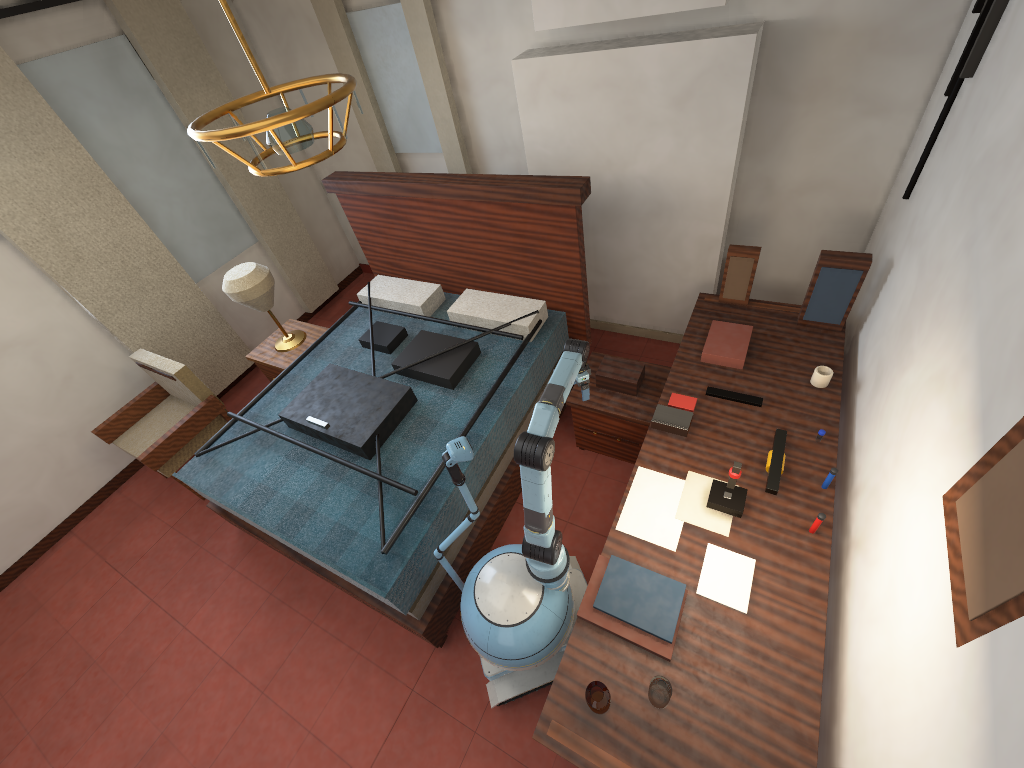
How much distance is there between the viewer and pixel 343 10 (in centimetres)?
331.2

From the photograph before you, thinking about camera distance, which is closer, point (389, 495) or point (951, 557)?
point (951, 557)

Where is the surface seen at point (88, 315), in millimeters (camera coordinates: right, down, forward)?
(-3242, -524, 3404)

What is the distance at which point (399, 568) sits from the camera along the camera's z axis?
2.083 metres

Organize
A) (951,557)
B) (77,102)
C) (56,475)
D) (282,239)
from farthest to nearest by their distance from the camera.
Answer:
1. (282,239)
2. (56,475)
3. (77,102)
4. (951,557)

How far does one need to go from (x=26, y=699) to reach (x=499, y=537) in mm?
3054

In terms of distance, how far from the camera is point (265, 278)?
330.7cm

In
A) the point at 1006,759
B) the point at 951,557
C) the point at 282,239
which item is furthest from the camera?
the point at 282,239

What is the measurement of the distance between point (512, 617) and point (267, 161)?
4.490 meters

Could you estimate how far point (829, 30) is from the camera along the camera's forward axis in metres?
2.277

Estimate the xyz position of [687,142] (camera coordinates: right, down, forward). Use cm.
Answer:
(105.9, -145.8, 268.4)

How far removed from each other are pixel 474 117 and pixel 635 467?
9.751ft

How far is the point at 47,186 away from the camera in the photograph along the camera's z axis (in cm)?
297.2

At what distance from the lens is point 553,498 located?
300.2 centimetres

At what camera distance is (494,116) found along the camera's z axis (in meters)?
3.416

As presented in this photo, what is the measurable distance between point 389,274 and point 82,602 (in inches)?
127.99

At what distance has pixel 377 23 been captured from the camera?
3281 millimetres

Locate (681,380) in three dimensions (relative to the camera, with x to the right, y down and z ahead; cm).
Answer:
(94.9, -2.0, 249.0)

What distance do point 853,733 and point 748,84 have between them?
2844mm

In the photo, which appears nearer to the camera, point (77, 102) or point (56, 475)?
point (77, 102)

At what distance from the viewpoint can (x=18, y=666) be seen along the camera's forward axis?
2887 millimetres

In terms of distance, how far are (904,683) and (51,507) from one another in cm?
515.6

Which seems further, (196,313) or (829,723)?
(196,313)
